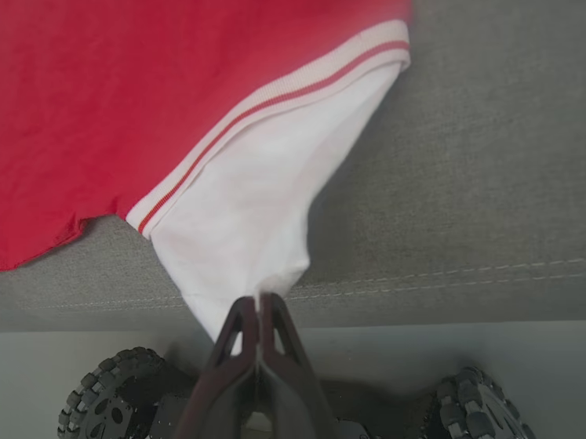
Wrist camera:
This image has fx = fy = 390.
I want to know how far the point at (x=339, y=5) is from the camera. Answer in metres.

Looking through the camera, the point at (x=339, y=5) is about 0.167 m away.

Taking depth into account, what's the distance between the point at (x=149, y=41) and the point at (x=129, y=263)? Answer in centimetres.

The 3D distance between the point at (x=149, y=41) and the point at (x=129, y=263) comes to 12.3 cm.

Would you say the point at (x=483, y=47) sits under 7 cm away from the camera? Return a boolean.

false

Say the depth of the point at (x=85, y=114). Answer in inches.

From the lens, the point at (x=85, y=114) is about 9.0 in away.

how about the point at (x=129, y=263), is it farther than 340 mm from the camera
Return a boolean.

false

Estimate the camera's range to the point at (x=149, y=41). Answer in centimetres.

The z-distance from the camera to the point at (x=149, y=41) is 20.8 cm.

